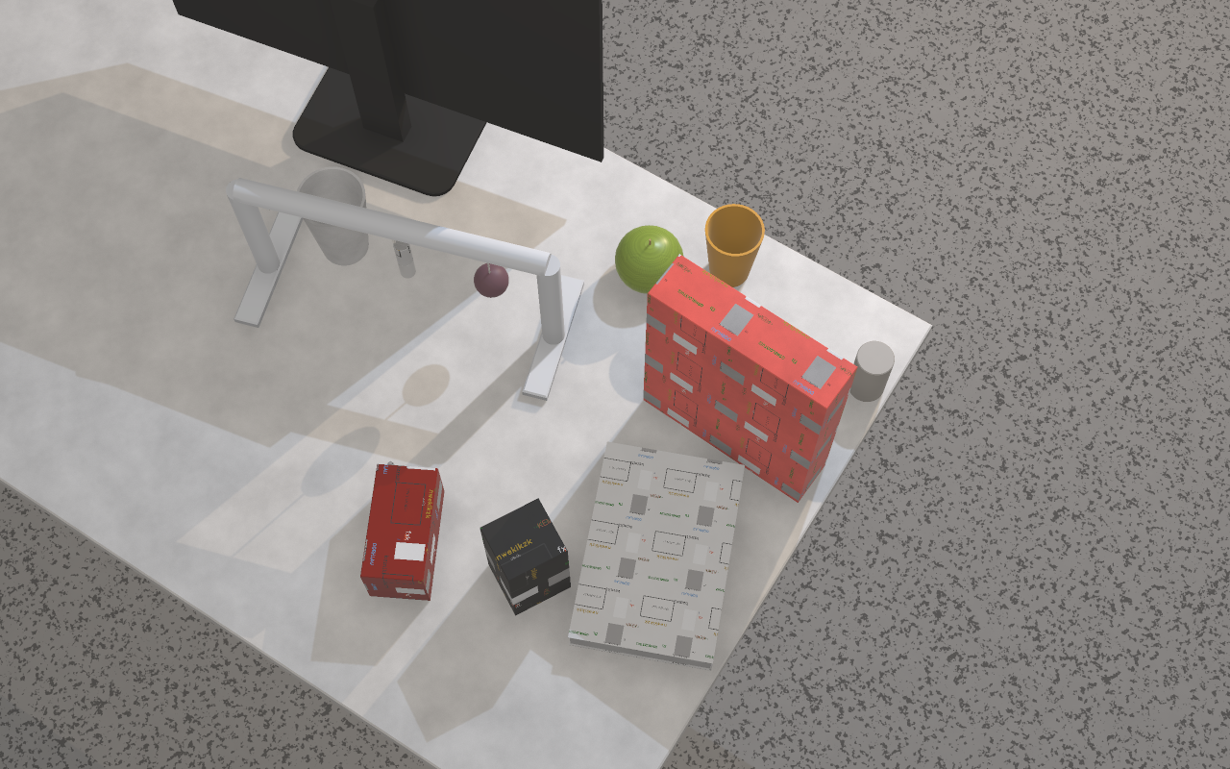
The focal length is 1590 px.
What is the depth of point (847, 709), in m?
2.423
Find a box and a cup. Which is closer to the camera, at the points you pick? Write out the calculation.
Box: pixel (527, 557), depth ≈ 164.6 cm
Cup: pixel (733, 237), depth ≈ 190.6 cm
Depths: 164.6 < 190.6
Answer: box
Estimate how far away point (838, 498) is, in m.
2.562
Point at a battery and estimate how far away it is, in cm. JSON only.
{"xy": [405, 259], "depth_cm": 178.6}
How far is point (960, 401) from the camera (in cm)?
263.1
